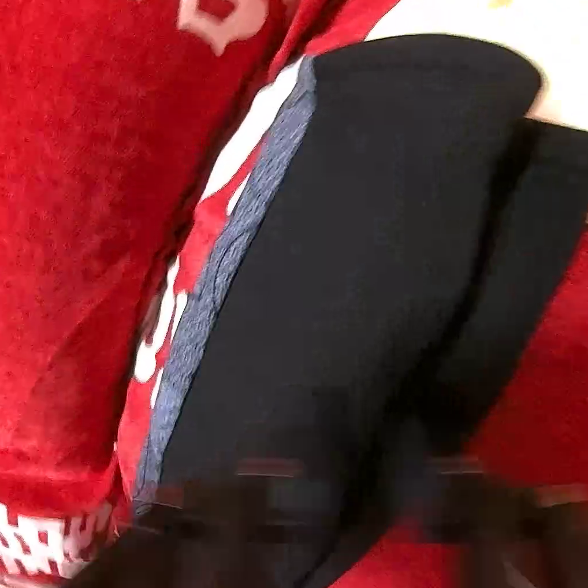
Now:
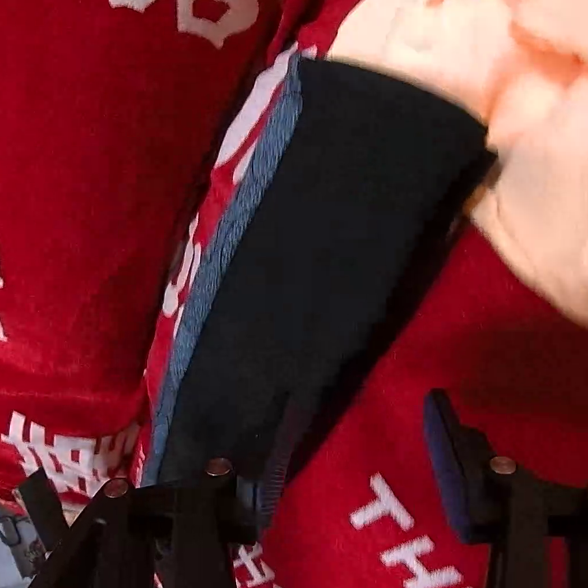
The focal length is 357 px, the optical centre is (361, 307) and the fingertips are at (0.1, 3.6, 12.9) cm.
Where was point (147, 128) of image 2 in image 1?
[128, 144]
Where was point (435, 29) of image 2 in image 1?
[511, 28]
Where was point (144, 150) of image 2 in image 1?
[121, 172]
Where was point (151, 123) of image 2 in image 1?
[132, 139]
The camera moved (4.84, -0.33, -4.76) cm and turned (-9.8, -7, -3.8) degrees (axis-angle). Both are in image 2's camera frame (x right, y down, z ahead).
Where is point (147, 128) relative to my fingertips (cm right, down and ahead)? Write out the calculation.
Match in image 1: (128, 144)
Lens distortion: too large to triangulate
Depth ≈ 22.3 cm
Right of the camera ≈ -17.3 cm
Down from the camera ≈ -14.4 cm
From the fingertips = (right, down, depth) - fingertips = (-17.3, -14.4, 22.3) - (0.1, 3.6, 12.9) = (-17.4, -18.0, 9.4) cm
Between the fingers? no
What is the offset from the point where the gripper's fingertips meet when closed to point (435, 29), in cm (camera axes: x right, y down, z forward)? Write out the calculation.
Match in image 1: (511, 28)
Lens distortion: too large to triangulate
Depth ≈ 12.6 cm
Right of the camera ≈ 3.4 cm
Down from the camera ≈ -13.0 cm
From the fingertips = (right, down, depth) - fingertips = (3.4, -13.0, 12.6) - (0.1, 3.6, 12.9) = (3.3, -16.6, -0.3) cm
Between the fingers? no
